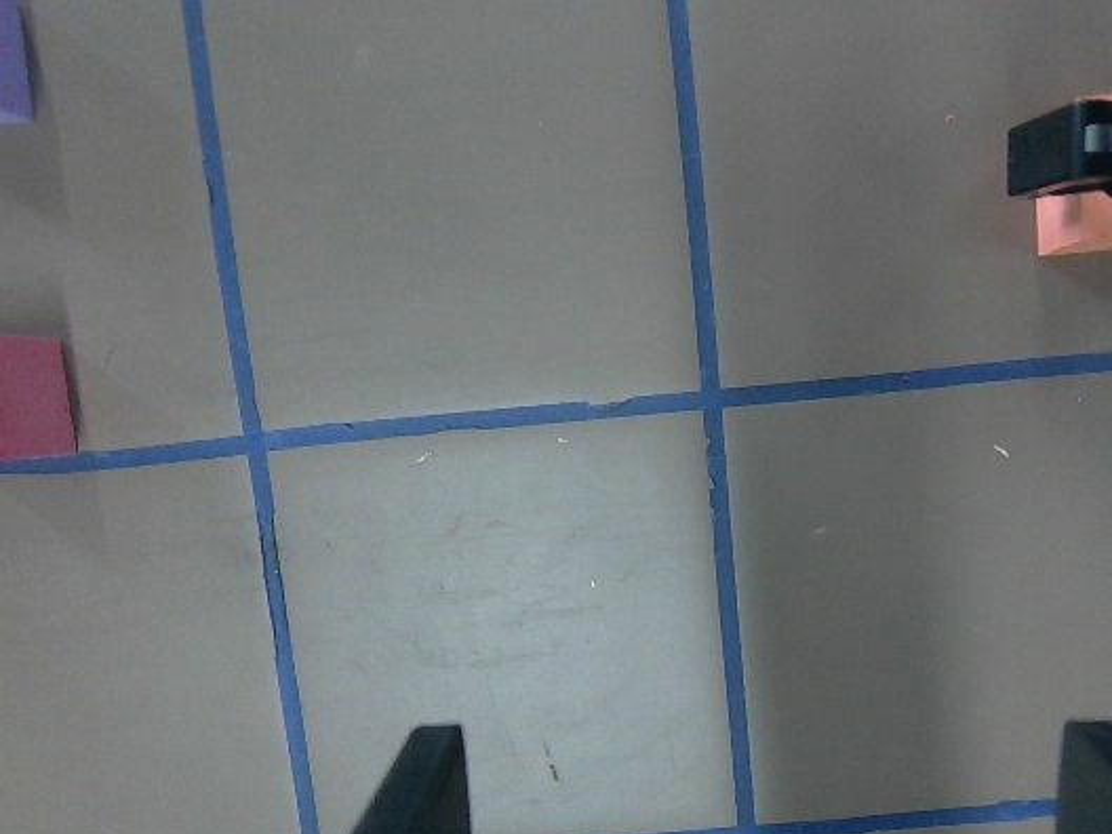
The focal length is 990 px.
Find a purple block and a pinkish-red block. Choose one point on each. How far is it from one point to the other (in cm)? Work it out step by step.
Purple block: at (15, 95), depth ≈ 48.1 cm
Pinkish-red block: at (34, 394), depth ≈ 48.7 cm
Gap across the image ≈ 14.7 cm
Depth gap = 48.7 − 48.1 = 0.6 cm
Total distance = √(gap across the image² + depth gap²) = √(14.7² + 0.6²) = 14.7 cm
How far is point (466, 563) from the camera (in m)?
0.52
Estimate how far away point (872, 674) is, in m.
0.53
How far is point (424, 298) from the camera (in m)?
0.50
